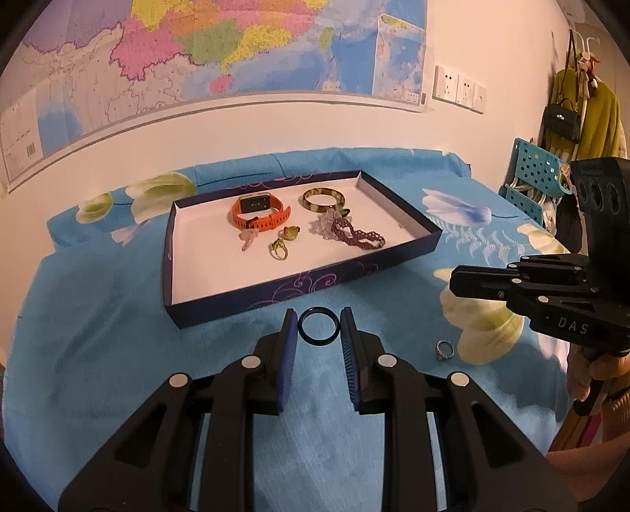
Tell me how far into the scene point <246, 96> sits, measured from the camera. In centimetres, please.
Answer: about 31.3 centimetres
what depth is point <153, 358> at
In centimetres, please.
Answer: about 15.1 centimetres
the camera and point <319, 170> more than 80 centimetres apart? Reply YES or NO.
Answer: NO
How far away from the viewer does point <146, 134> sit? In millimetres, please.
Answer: about 276 millimetres
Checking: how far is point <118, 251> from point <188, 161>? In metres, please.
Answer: about 0.184 metres
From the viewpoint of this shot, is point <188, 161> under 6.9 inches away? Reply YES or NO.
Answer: NO
